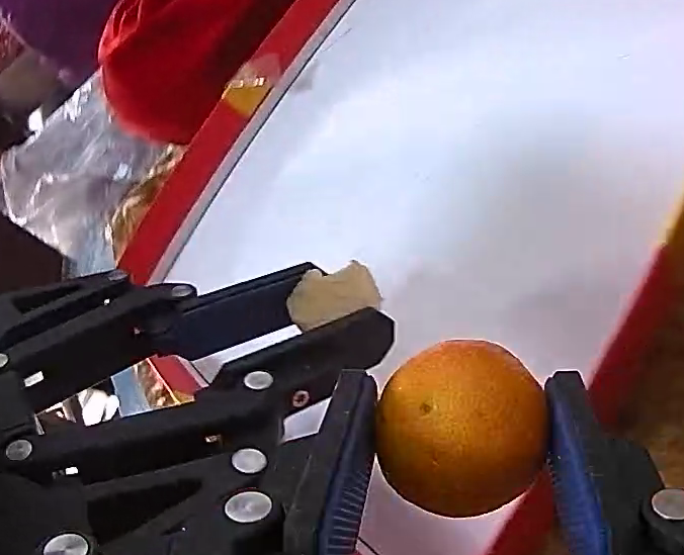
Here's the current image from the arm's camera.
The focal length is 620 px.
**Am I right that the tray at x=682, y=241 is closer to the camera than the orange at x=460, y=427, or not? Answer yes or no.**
No.

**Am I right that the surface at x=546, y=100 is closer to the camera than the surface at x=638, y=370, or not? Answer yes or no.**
No.

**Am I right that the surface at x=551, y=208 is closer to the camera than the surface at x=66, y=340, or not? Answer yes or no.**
No.

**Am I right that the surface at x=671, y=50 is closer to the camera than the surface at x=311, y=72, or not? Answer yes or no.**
Yes.

